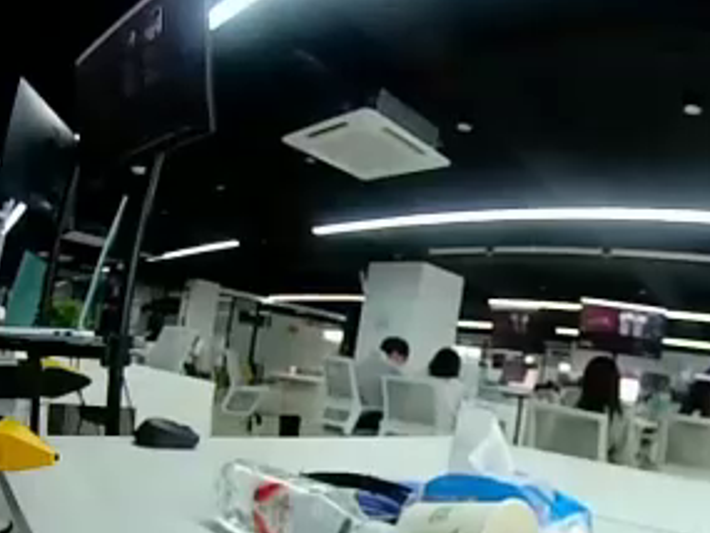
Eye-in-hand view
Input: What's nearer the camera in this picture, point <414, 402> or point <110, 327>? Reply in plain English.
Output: Looks like point <110, 327>.
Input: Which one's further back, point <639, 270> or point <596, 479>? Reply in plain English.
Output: It would be point <639, 270>.
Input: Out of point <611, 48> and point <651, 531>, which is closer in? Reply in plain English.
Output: Point <651, 531>.
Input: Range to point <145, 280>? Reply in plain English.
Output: About 539 cm.
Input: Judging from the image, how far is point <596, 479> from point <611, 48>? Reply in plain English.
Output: approx 257 cm
